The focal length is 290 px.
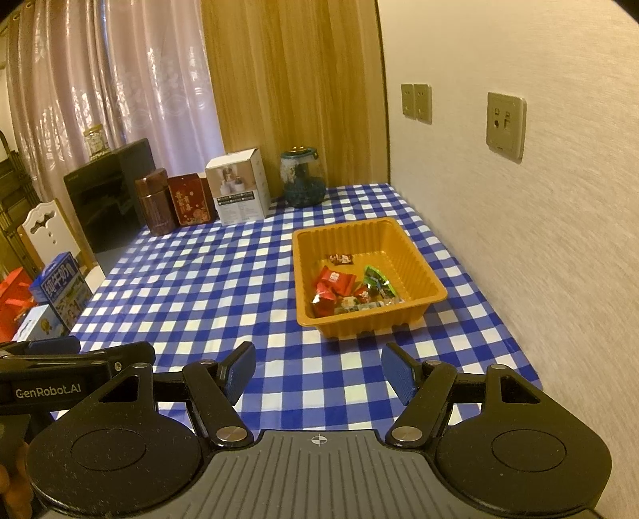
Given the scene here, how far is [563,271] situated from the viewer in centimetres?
27.0

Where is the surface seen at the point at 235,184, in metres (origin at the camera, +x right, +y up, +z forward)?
(-0.225, 0.250, 0.763)

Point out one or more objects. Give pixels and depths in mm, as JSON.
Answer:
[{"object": "orange tray", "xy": [399, 315], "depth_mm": 421}]

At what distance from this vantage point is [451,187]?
541 millimetres

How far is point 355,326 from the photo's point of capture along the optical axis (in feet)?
1.397

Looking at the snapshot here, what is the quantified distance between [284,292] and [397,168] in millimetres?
555

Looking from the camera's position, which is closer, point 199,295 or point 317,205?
point 199,295

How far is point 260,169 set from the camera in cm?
82.6

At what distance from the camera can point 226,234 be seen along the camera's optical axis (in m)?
0.788

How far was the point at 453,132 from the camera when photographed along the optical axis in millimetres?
474

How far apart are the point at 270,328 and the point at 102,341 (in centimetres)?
36.4

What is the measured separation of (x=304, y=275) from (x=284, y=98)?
0.586 metres

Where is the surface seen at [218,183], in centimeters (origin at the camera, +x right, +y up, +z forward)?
(-27.2, 25.5, 76.0)

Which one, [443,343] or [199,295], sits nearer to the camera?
[443,343]

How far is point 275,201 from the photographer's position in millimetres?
927

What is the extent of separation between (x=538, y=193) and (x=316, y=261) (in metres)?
0.438

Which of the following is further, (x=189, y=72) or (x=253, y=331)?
(x=189, y=72)

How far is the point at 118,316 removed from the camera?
0.545 metres
